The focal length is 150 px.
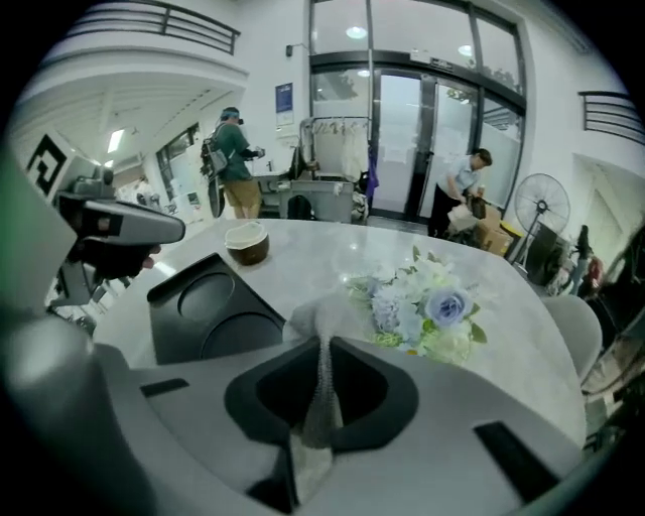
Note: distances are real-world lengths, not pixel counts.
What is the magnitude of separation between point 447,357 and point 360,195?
2.279 metres

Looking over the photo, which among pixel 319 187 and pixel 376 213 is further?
pixel 376 213

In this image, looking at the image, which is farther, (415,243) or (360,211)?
(360,211)

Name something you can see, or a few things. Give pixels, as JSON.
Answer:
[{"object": "cloth", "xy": [319, 332]}]

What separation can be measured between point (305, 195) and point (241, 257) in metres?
1.971

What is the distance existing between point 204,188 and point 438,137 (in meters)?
4.181

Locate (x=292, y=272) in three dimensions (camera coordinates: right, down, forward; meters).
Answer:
(-0.068, 0.022, 0.311)

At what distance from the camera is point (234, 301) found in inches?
6.36

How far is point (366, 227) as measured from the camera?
19.36 inches

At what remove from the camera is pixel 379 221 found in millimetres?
2491

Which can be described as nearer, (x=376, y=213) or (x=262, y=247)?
(x=262, y=247)

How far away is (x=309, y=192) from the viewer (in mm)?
1999

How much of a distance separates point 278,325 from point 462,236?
222.9 centimetres

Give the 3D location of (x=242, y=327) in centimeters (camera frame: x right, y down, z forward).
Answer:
(-8.5, 6.7, 13.7)

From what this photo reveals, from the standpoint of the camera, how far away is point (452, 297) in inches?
4.41

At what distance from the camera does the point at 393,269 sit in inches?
8.28

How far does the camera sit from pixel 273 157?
2137mm

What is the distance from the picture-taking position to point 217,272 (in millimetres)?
201
